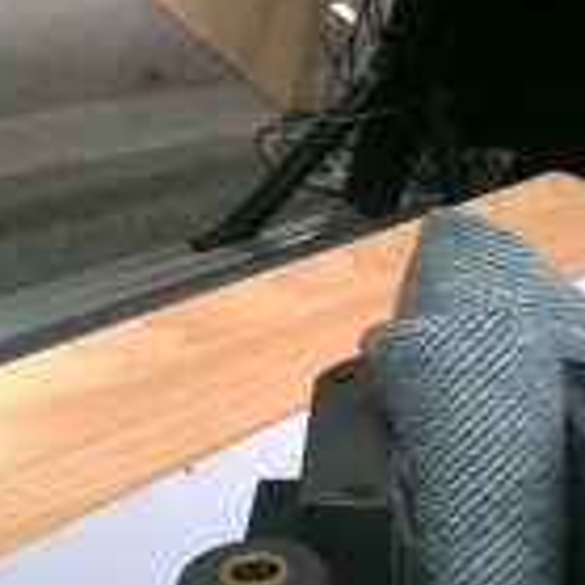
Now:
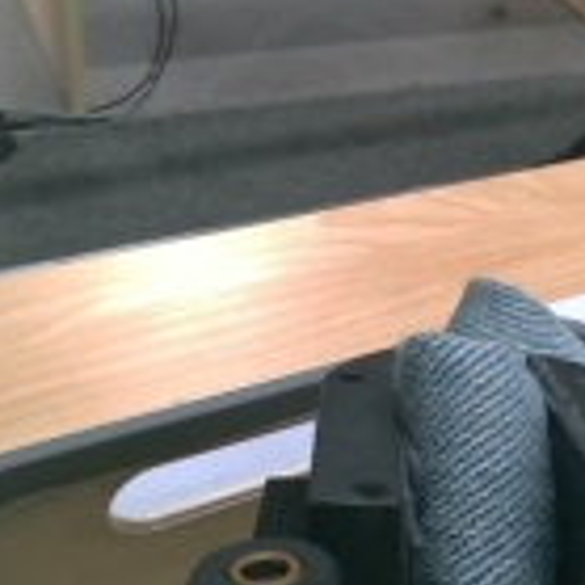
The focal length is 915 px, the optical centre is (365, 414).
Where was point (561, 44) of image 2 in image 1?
[221, 105]
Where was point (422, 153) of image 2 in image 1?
[70, 238]
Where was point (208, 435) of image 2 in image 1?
out of view
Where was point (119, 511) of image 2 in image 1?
out of view
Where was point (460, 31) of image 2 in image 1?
[112, 99]
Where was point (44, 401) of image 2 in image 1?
out of view
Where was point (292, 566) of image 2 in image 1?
on the gripper
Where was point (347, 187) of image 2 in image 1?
out of view
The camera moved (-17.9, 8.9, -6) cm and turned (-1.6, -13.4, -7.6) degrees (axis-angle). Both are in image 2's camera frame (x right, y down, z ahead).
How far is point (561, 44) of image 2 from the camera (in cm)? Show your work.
Match in image 1: (221, 105)
Lens distortion: small
With the camera's turn undone = (221, 105) rotated by (1.6, 13.4, 7.6) degrees = (479, 75)
Disparity in x = 479 - 561 = -82 px
Pixels from centre = 479 - 365 = 114 px
Depth = (focal length × move right - pixels from centre × move ahead) / disparity = (915 × (-17.9) - 114 × (-6)) / (-82) = (-16378.5 - (-684)) / (-82) = -15694.5 / (-82) = 191.4 cm
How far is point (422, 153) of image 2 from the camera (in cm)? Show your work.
Match in image 1: (70, 238)
Lens distortion: small
With the camera's turn undone = (70, 238) rotated by (1.6, 13.4, 7.6) degrees = (318, 197)
Disparity in x = 318 - 422 = -104 px
Pixels from centre = 318 - 365 = -47 px
Depth = (focal length × move right - pixels from centre × move ahead) / disparity = (915 × (-17.9) - (-47) × (-6)) / (-104) = (-16378.5 - 282) / (-104) = -16660.5 / (-104) = 160.2 cm
